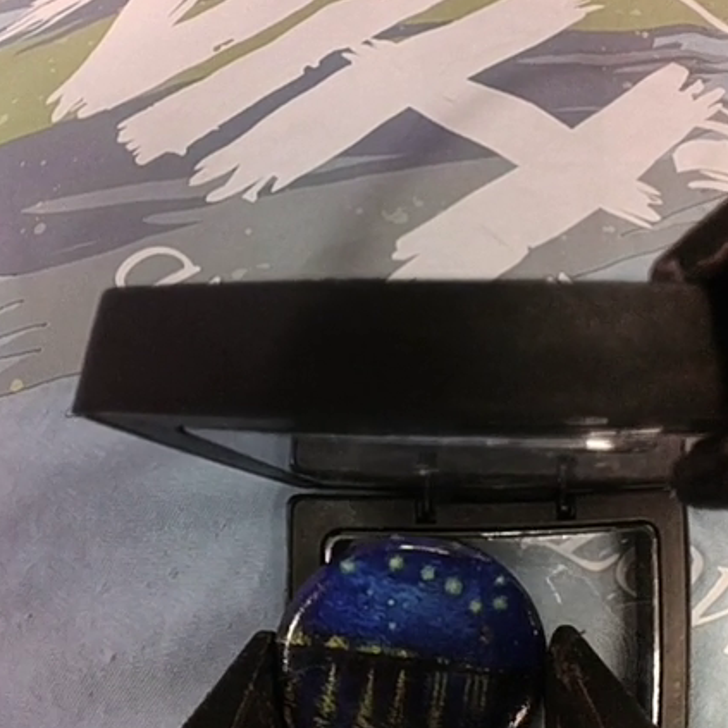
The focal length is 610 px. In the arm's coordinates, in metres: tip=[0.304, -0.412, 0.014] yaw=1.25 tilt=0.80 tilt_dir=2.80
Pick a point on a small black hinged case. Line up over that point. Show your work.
Small black hinged case: at (525, 415)
Where the gripper would land: (413, 656)
Error right in the picture: about 0.006 m
Error up in the picture: about 0.025 m
Picture right, in the arm's axes = (cos(yaw), sin(yaw)) = (cos(1.25), sin(1.25)) = (0.315, 0.949)
Picture up, in the arm's axes = (-sin(yaw), cos(yaw)) = (-0.949, 0.315)
Move = error right * picture right + error up * picture up = 0.006 * (0.315, 0.949) + 0.025 * (-0.949, 0.315) = (-0.022, 0.014) m
Goal = tip + move = (0.304, -0.412) + (-0.022, 0.014) = (0.282, -0.398) m
Distance to move = sqrt((-0.022)^2 + 0.014^2) = 0.026 m
Lined up already (within 0.02 m)? 0.026 >= 0.02, so no
